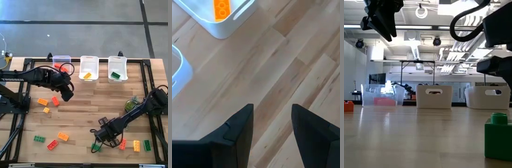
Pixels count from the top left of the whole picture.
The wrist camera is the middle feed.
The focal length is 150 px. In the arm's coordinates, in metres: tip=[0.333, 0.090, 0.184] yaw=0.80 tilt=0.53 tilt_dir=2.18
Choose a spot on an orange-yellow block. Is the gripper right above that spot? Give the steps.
Orange-yellow block: pixel (221, 9)
Spot straight below the gripper: (256, 111)
Offset right in the picture ≈ -0.071 m
Offset up in the picture ≈ 0.195 m
Picture right, in the arm's axes = (cos(yaw), sin(yaw)) = (cos(0.80), sin(0.80)) = (0.697, 0.717)
Picture up, in the arm's axes = (-sin(yaw), cos(yaw)) = (-0.717, 0.697)
Move = offset right × picture right + offset up × picture up = -0.071 × (0.697, 0.717) + 0.195 × (-0.717, 0.697) = (-0.189, 0.085) m
Goal = tip + move = (0.333, 0.090) + (-0.189, 0.085) = (0.144, 0.175) m
Length of the move = √((-0.189)² + 0.085²) = 0.207 m
Lined up (within 0.02 m)? 0.207 ≥ 0.02, so no
